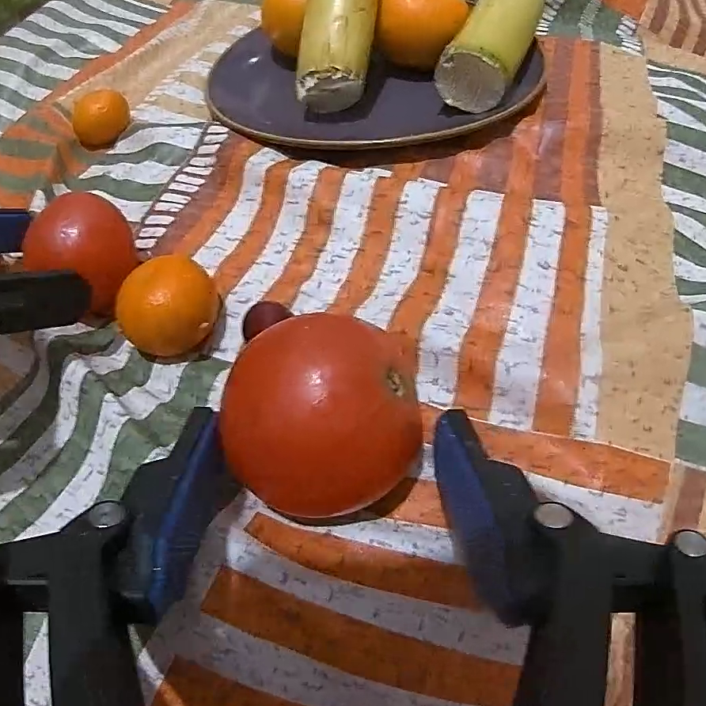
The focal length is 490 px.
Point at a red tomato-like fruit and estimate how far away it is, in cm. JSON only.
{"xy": [320, 405], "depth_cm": 9.9}
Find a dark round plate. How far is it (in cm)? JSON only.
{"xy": [253, 80], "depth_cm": 26.5}
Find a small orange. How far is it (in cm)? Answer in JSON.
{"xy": [420, 12], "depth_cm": 22.3}
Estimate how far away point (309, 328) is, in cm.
11.2
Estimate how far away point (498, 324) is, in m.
0.143
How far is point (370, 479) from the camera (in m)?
0.102
